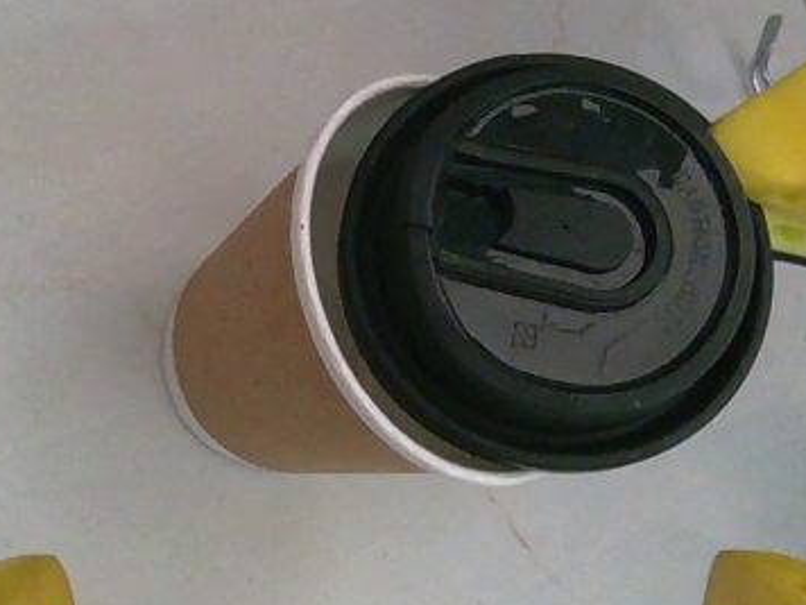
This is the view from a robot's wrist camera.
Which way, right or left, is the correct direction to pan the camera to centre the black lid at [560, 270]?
right
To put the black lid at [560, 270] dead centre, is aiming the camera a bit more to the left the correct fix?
no
